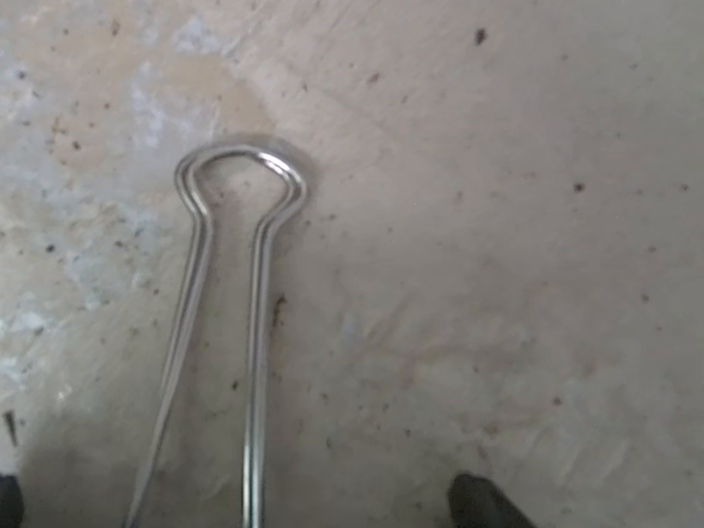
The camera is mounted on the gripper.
Seen from the camera, the spot at 657,27 lies at a depth of 116mm.
From the spot at 519,203 to the spot at 657,27 it is 40mm.
In this image, the depth of the spot at 112,148 is roughly 98mm.
From the viewpoint of this photo, the spot at 312,306 is 105mm away.
Measured from the camera, the spot at 519,203 is 112mm away.
The distance of the spot at 21,228 from the spot at 142,361 is about 32mm.
The distance from the camera to the spot at 21,228 is 95mm.
The spot at 290,160 lies at roughly 104mm from the camera.
